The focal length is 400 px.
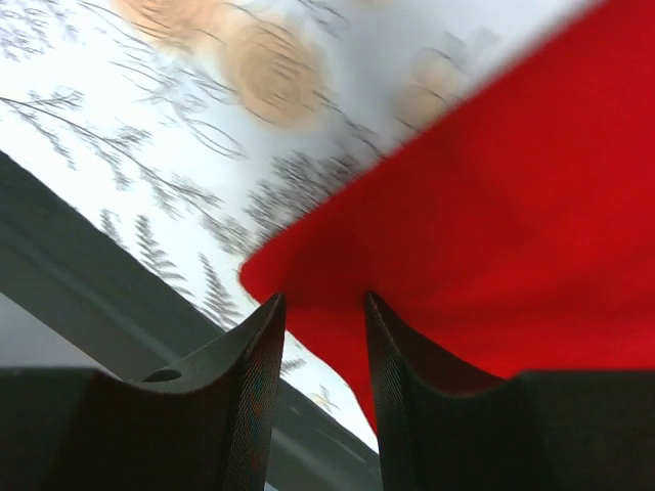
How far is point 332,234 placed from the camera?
0.134 meters

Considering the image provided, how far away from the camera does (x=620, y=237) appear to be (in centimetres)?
10.1

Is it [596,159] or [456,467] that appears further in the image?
[596,159]

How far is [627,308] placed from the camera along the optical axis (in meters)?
0.110

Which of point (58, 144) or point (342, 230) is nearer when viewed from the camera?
point (342, 230)

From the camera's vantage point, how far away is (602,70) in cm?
8.4

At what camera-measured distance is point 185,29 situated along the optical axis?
0.112 metres

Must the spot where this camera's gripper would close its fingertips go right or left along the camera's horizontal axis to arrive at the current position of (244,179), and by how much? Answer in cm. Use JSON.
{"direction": "left", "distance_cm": 2.7}

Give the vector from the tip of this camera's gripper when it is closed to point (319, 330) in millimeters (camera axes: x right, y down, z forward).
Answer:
(-2, 13, 11)

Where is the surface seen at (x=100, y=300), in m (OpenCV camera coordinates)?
(-0.123, 0.027, 0.217)

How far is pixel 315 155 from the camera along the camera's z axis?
12.3 cm

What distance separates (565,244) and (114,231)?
17.4 cm

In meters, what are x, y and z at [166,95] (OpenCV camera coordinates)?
(-0.052, -0.049, 0.127)

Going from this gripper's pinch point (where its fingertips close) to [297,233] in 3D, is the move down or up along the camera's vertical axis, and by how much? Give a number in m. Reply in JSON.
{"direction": "up", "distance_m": 0.025}

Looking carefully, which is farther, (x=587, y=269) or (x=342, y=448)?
(x=342, y=448)

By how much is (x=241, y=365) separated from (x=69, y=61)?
4.73 inches

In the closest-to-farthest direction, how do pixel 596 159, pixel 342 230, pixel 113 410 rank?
pixel 113 410, pixel 596 159, pixel 342 230

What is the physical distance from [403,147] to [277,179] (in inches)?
1.71

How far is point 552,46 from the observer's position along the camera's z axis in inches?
3.43

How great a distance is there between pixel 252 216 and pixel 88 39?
75 mm

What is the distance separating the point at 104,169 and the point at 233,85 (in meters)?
0.073

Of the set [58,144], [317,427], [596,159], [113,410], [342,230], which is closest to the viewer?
[113,410]

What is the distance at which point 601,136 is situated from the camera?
0.091 metres

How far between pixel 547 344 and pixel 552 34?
89 mm

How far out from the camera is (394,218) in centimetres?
12.2

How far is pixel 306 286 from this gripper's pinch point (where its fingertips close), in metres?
0.009

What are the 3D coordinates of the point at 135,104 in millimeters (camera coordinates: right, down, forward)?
(-64, -49, 133)
